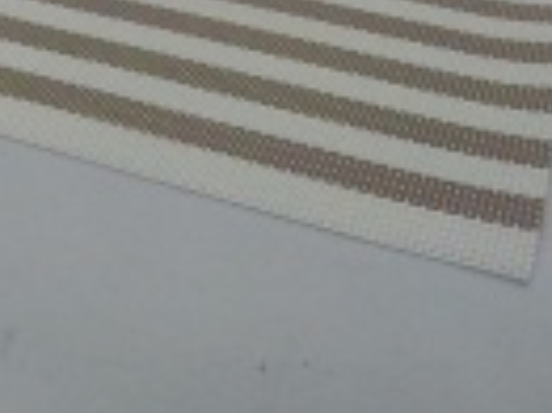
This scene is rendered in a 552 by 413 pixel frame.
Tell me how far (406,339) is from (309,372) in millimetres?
20

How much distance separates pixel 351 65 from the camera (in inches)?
9.60

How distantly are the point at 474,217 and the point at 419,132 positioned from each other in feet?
0.100

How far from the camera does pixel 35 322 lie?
0.171 m

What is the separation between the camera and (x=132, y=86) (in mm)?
230

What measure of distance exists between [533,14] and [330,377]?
14.9 cm

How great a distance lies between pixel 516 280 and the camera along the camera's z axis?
18.8 cm

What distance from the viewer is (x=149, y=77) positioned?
0.766 ft

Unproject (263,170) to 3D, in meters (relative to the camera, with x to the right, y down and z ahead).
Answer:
(-0.003, -0.008, 0.208)

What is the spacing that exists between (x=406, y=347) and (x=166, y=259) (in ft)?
0.164

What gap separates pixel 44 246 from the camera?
186 millimetres

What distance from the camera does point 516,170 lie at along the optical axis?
0.702 feet

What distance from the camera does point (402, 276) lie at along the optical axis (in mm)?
187

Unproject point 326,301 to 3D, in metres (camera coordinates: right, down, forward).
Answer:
(0.009, 0.018, 0.180)

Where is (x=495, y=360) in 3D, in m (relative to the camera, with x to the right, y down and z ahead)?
(0.039, 0.028, 0.172)

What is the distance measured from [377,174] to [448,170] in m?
0.016

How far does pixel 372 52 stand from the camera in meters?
0.249
